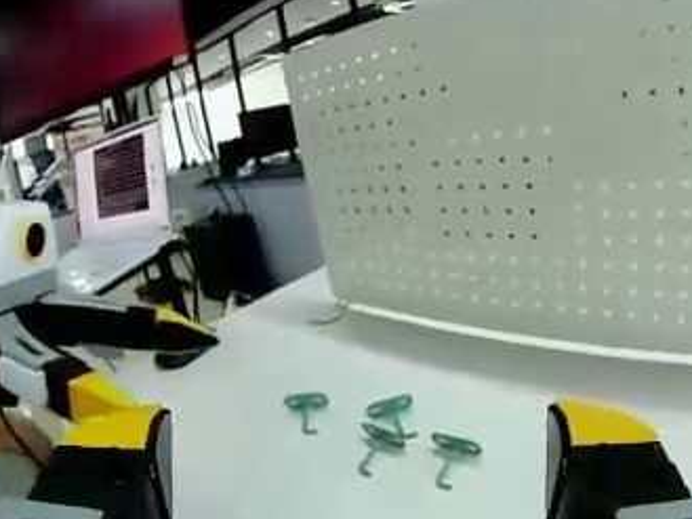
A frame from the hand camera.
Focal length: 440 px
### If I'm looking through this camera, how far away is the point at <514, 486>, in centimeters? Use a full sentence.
The range from the camera to the point at <514, 486> is 28.6 cm.

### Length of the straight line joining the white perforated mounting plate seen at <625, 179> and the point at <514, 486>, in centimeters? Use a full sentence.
The white perforated mounting plate seen at <625, 179> and the point at <514, 486> sit about 26.7 cm from each other.

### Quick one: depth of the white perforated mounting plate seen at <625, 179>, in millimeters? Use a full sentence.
The white perforated mounting plate seen at <625, 179> lies at roughly 324 mm from the camera.

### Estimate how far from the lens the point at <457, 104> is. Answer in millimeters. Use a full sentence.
The point at <457, 104> appears at a camera distance of 411 mm.

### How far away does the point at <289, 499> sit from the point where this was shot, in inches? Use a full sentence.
Seen from the camera, the point at <289, 499> lies at a depth of 12.8 in.

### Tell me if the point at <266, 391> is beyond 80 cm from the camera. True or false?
false

